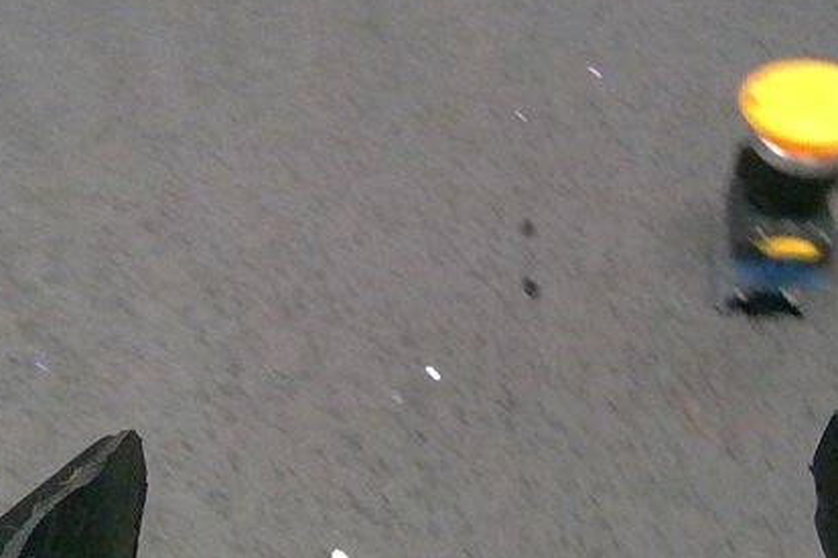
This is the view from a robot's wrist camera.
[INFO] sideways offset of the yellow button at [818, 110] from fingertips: 11 centimetres right
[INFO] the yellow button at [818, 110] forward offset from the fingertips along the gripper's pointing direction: 14 centimetres
